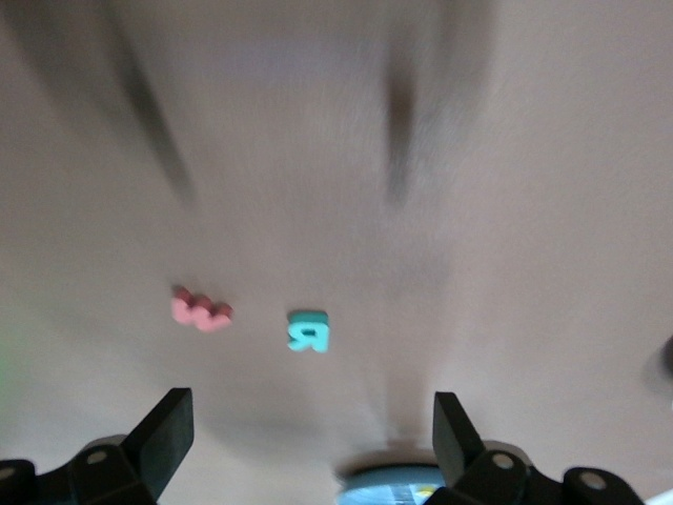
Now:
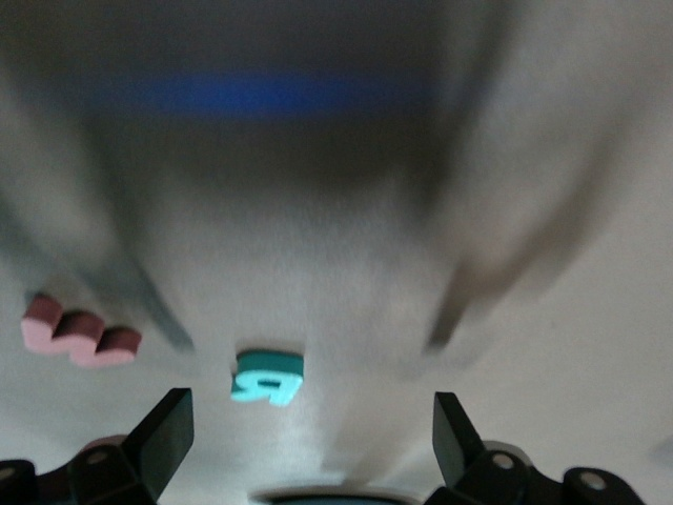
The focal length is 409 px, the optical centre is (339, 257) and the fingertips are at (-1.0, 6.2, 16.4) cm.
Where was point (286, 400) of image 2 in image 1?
[324, 346]
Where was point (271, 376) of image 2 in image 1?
[308, 326]
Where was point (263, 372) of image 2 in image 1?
[302, 324]
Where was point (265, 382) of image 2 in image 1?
[306, 331]
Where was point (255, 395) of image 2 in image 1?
[303, 343]
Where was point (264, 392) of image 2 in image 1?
[308, 341]
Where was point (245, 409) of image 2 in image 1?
[301, 358]
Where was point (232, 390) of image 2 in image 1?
[289, 341]
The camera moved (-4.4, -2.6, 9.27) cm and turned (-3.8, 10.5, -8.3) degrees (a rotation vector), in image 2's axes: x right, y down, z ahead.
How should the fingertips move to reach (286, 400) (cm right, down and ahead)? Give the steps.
Same point in image 1: (324, 346)
Lens distortion: small
With the camera's turn undone = (324, 346) rotated by (3.8, -10.5, 8.3) degrees = (237, 311)
Parallax in y = 311 - 400 = -89 px
Pixels from centre = 311 - 257 = 54 px
Depth = (focal length × move down - pixels from centre × move ahead) / parallax = (409 × (-2.6) - 54 × 9.27) / (-89) = (-1063.4 - 500.58) / (-89) = -1563.98 / (-89) = 17.6 cm
Right of the camera = (x - centre x) × depth / focal length = (286 - 339) × 17.6 / 409 = -2.3 cm
Down from the camera = (y - centre y) × depth / focal length = (400 - 257) × 17.6 / 409 = 6.2 cm
From the fingertips = (right, down, depth) - fingertips = (-2.3, 6.2, 17.6) - (-1.0, 6.2, 16.4) = (-1.3, 0.0, 1.2) cm
Between the fingers? maybe
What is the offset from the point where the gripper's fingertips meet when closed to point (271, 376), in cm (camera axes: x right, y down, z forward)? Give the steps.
Same point in image 1: (308, 326)
Lens distortion: small
With the camera's turn undone = (308, 326) rotated by (3.8, -10.5, 8.3) degrees = (223, 289)
Parallax in y = 289 - 376 = -87 px
Pixels from centre = 289 - 257 = 32 px
Depth = (focal length × move down - pixels from centre × move ahead) / parallax = (409 × (-2.6) - 32 × 9.27) / (-87) = (-1063.4 - 296.64) / (-87) = -1360.04 / (-87) = 15.6 cm
Right of the camera = (x - centre x) × depth / focal length = (271 - 339) × 15.6 / 409 = -2.6 cm
Down from the camera = (y - centre y) × depth / focal length = (376 - 257) × 15.6 / 409 = 4.5 cm
From the fingertips = (right, down, depth) - fingertips = (-2.6, 4.5, 15.6) - (-1.0, 6.2, 16.4) = (-1.6, -1.7, -0.8) cm
Between the fingers? maybe
